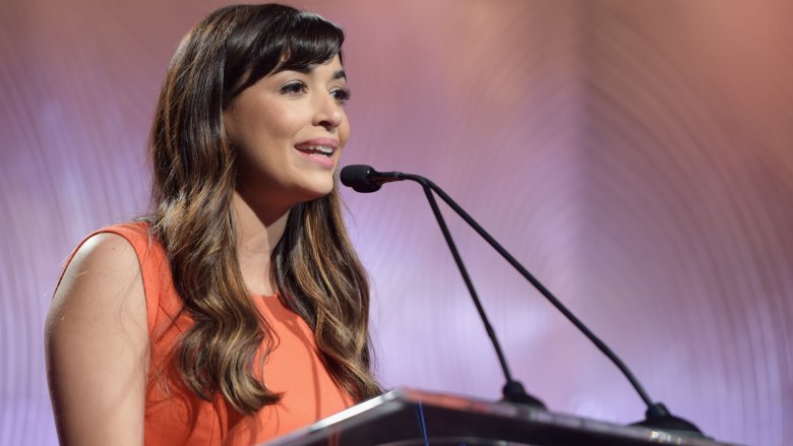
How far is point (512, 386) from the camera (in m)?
4.99
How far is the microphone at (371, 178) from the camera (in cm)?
514.7
